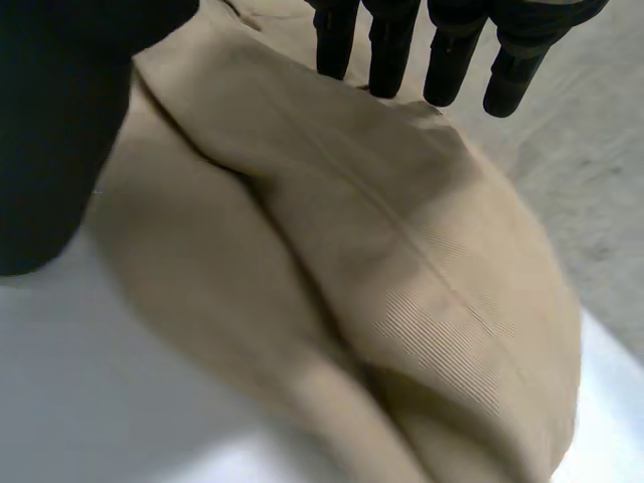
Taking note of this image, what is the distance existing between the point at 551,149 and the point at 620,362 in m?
0.333

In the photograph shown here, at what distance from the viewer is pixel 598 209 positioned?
23.43 inches

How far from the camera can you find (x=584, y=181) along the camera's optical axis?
605 mm

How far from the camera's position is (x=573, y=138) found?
613 millimetres

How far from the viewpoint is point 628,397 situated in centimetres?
36.1

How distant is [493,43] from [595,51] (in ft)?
0.503

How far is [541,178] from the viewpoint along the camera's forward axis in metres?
0.639

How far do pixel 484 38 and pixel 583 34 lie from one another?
0.148 m

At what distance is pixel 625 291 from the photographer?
22.67 inches

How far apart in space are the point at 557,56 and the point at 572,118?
10.3 cm

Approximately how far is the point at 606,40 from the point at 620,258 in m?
0.326

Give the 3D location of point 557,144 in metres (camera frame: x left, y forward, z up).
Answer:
(-0.381, 0.626, 0.150)

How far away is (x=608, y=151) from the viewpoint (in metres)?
0.587

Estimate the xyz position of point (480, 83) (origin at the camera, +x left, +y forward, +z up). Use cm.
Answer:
(-28.5, 69.3, 27.3)

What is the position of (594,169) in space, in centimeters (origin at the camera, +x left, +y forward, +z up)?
(-42.0, 59.8, 10.5)

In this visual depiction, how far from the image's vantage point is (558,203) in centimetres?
62.5

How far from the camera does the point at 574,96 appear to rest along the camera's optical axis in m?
0.612

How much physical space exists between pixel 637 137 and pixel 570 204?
125 millimetres
